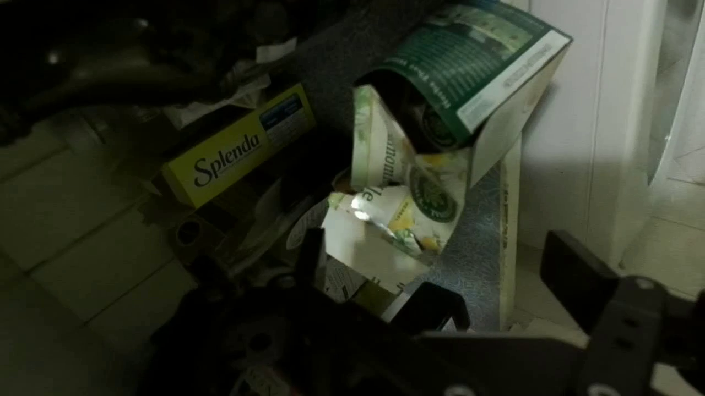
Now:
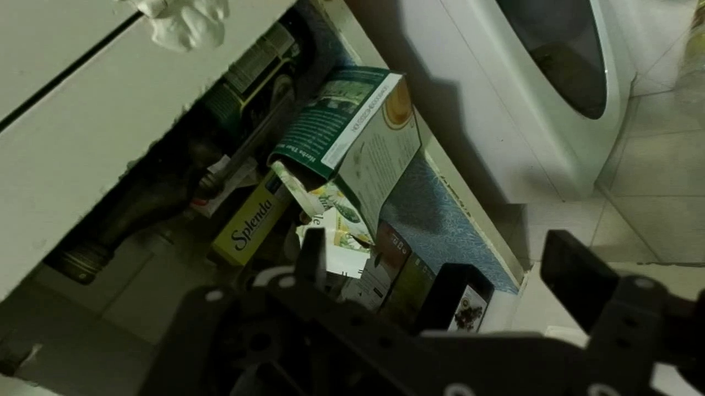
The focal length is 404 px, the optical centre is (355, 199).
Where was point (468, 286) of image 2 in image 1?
[451, 318]
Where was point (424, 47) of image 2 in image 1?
hidden
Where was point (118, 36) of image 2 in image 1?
out of view
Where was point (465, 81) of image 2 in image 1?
[565, 87]
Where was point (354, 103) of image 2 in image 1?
[508, 48]
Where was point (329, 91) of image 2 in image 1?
[465, 16]
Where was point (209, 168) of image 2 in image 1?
[259, 50]
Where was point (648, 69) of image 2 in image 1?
[684, 153]
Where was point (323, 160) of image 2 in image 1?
[459, 113]
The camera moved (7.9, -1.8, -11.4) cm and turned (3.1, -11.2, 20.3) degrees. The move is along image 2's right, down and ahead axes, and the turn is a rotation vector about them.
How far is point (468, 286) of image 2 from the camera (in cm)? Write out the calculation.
In image 1: (451, 318)
Lens distortion: small
With the camera's turn undone = (451, 318) rotated by (-3.1, 11.2, -20.3) degrees = (585, 293)
Parallax in x = 585 - 468 = 117 px
Pixels from centre = 585 - 355 = 230 px
Depth = (focal length * move right - pixels from centre * move ahead) / parallax = (404 * 7.9 - 230 * (-11.4)) / 117 = (3191.6 - (-2622)) / 117 = 5813.6 / 117 = 49.7 cm
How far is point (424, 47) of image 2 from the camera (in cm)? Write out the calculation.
In image 1: hidden, so can't triangulate
Estimated depth ~ 40.2 cm
